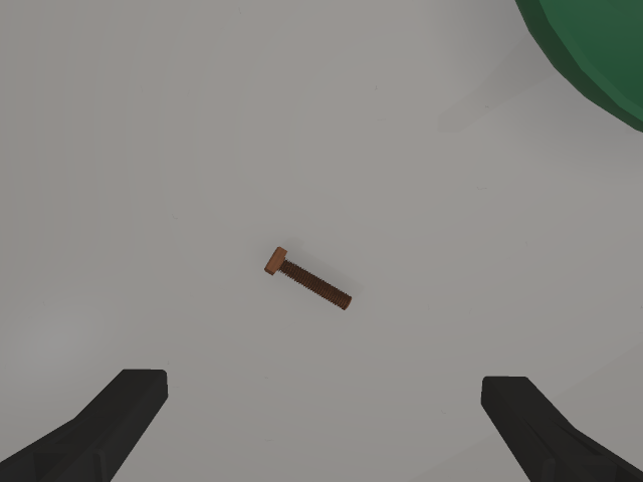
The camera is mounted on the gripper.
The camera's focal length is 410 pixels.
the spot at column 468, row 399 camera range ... 0.221 meters
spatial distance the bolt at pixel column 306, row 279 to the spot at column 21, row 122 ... 0.152 meters
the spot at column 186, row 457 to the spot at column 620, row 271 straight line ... 0.247 meters
